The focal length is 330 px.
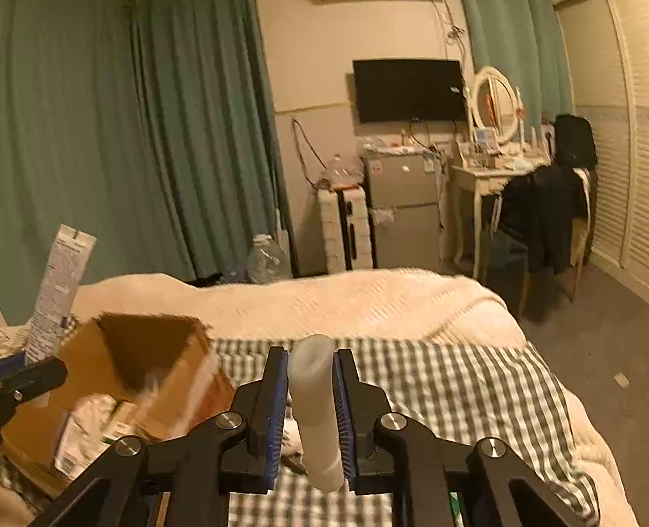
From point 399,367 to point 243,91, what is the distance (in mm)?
2139

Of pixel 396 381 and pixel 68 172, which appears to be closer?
pixel 396 381

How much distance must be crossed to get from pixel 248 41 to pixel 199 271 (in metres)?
1.749

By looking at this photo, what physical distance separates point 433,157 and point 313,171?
79.6 cm

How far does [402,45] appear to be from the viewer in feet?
5.914

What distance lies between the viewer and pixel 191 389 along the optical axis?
324mm

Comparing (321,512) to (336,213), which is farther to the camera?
(336,213)

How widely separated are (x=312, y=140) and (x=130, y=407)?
200.9 centimetres

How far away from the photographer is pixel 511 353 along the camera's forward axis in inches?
16.40

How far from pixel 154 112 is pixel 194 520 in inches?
100.33

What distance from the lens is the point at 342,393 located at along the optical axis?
9.4 cm

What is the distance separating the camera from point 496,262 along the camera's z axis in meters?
2.014

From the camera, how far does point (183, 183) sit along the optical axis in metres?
2.209

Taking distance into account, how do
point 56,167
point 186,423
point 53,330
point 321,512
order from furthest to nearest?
point 56,167 > point 186,423 > point 321,512 > point 53,330

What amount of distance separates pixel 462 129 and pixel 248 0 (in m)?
1.719

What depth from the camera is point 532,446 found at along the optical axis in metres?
0.284

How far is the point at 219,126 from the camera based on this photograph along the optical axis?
2082mm

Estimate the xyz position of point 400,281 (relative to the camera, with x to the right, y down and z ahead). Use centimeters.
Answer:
(15.5, 3.7, 66.5)

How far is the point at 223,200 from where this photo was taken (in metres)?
2.278

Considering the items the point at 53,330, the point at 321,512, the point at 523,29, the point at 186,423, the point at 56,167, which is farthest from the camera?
the point at 523,29

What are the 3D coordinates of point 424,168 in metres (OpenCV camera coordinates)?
(0.573, -0.543, 1.781)

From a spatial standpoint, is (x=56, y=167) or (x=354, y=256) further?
(x=354, y=256)

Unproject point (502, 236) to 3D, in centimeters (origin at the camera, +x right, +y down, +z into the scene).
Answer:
(108.4, -16.6, 181.1)
